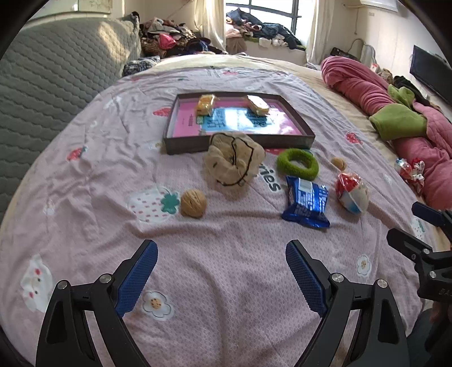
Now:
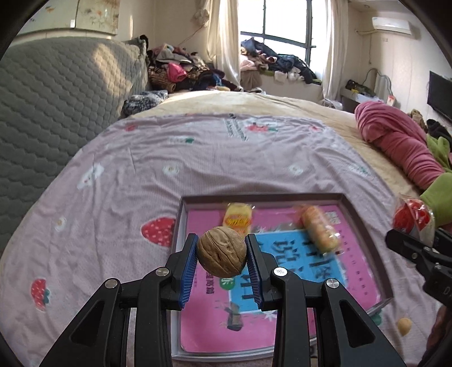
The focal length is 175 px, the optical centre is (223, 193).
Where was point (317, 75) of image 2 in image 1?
[302, 42]
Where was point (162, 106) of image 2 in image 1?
[157, 67]
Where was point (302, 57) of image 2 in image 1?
[287, 26]
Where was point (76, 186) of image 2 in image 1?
[102, 108]
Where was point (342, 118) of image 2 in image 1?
[312, 73]
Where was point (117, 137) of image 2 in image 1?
[127, 84]
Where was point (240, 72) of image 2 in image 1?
[226, 39]
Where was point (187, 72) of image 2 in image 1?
[176, 40]
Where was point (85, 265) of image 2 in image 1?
[115, 131]
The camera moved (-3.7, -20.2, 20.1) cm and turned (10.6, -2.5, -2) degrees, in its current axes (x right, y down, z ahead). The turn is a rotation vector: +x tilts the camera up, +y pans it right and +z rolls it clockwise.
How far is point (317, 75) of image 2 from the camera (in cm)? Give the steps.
In image 1: (302, 42)
Lens distortion: too large to triangulate
Estimated depth: about 212.1 cm
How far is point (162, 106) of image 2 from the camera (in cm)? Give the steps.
In image 1: (157, 67)
Lens distortion: too large to triangulate
Estimated depth: about 89.0 cm
